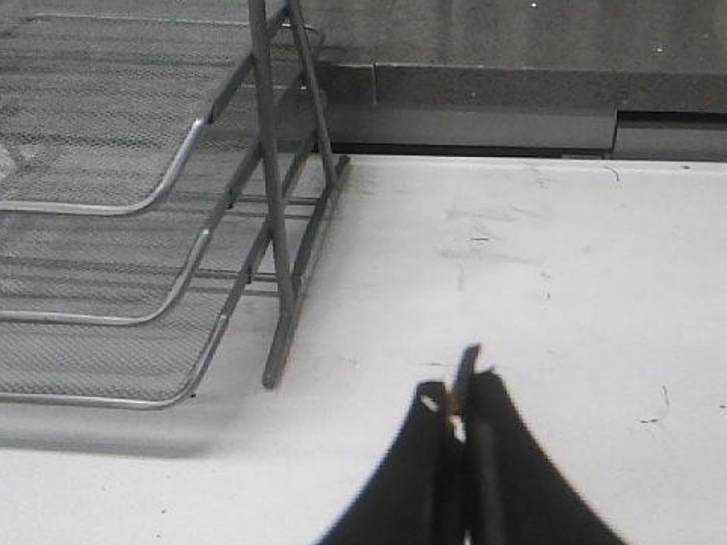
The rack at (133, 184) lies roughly 32.4 cm from the fingertips.
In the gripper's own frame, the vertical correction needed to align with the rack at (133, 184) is 4.2 cm down.
